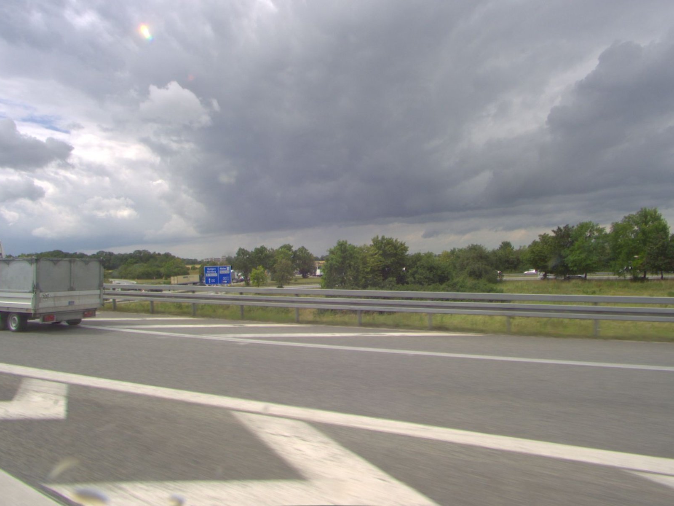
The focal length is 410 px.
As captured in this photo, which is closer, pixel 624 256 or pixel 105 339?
pixel 105 339

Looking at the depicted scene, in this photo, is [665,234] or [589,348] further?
[665,234]

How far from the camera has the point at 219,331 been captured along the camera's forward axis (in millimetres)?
10193

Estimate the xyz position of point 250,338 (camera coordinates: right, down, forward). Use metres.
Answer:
(-1.92, 1.81, 9.07)

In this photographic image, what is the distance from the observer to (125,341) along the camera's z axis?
334 inches

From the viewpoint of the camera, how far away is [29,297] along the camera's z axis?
9591mm

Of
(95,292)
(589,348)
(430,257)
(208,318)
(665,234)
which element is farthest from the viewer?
(665,234)

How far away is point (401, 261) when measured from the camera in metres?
65.7

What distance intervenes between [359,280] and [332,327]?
4964 cm

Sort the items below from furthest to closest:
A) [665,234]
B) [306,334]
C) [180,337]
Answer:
[665,234]
[306,334]
[180,337]

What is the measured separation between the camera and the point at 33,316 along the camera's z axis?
31.7ft

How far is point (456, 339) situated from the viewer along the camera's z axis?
9.44 meters

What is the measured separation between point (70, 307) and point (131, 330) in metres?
1.47

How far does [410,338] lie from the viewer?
30.9 ft

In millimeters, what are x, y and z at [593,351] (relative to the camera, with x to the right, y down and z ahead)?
(5012, 1841, 8181)

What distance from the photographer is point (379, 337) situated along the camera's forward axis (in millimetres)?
9451

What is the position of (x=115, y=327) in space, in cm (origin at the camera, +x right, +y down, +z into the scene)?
(-588, 188, 1079)

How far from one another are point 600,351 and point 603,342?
1465mm

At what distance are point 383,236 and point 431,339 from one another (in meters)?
57.9

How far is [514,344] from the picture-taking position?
885cm

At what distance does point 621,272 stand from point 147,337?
9300 cm

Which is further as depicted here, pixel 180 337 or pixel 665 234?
pixel 665 234

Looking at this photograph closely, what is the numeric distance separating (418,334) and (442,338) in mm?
808
